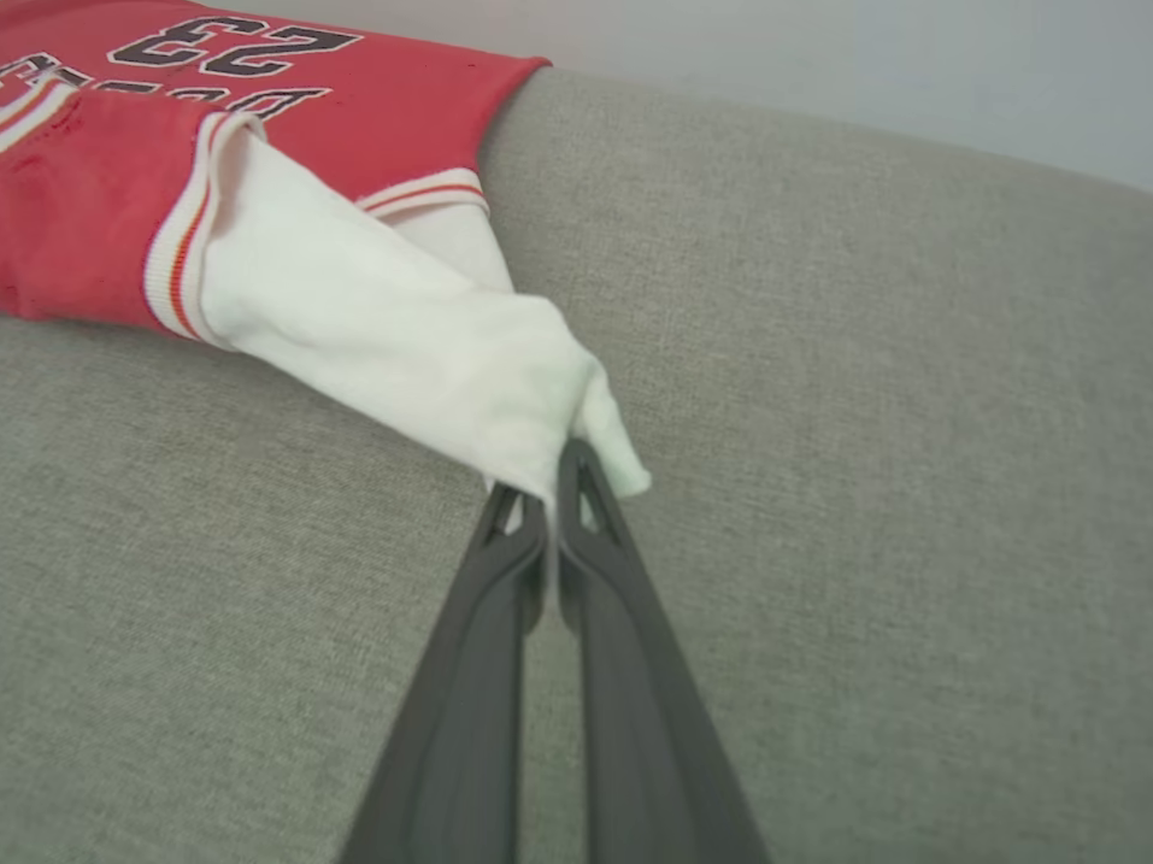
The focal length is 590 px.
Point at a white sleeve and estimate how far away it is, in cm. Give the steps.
Position in the image: (431, 371)
Opposite edges: (379, 419), (460, 274)
Span in pixels = √((460 - 379)² + (419 - 274)²) = 166 px
True span ≈ 3.3 cm
Depth = focal length · true span / span in pixels = 590 · 3.3 / 166 = 11.7 cm
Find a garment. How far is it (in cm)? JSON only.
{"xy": [372, 103], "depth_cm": 23.3}
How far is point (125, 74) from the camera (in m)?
0.249
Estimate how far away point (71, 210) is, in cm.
14.7
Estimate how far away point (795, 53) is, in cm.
38.4
